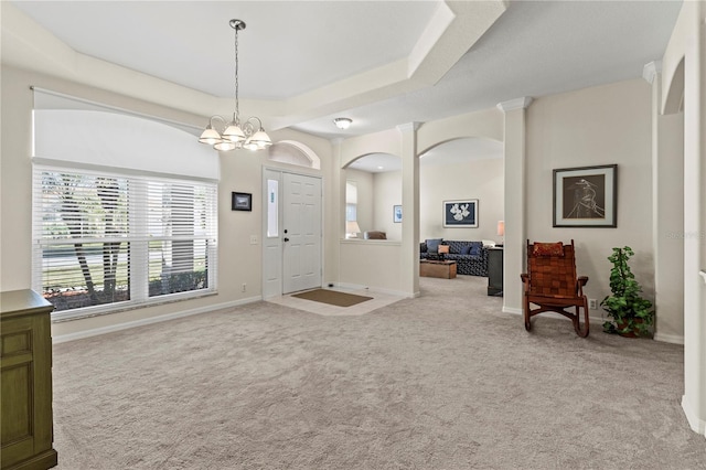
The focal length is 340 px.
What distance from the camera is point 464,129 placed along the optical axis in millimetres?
5078

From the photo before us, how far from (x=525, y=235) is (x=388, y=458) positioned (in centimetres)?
365

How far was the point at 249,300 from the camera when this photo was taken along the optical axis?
5.25 metres

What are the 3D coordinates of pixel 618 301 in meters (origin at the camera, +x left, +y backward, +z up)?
(-2.74, -3.55, -0.69)

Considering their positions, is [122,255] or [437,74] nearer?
[437,74]

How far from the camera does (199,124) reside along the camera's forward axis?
458 cm

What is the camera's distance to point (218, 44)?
10.4 ft

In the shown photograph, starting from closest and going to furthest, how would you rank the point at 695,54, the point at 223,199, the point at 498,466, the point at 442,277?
1. the point at 498,466
2. the point at 695,54
3. the point at 223,199
4. the point at 442,277

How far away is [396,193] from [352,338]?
7252mm

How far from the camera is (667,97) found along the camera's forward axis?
125 inches

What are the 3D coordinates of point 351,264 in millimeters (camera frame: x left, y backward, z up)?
(31, -6465, -550)

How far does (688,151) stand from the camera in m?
2.19

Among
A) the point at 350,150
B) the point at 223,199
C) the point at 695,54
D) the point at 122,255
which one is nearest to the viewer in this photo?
the point at 695,54

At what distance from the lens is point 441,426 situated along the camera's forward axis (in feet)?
6.67

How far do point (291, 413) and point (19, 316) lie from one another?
4.94 feet

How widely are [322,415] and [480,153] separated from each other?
7.32m

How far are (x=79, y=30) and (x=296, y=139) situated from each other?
3.20m

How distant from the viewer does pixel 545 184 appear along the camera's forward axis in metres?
4.41

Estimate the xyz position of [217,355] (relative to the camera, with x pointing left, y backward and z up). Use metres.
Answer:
(1.23, -3.13, -1.10)

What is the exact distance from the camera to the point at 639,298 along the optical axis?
3.58 metres

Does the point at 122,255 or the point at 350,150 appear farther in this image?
the point at 350,150

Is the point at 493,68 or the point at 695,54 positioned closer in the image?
the point at 695,54

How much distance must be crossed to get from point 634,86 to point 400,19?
2958mm
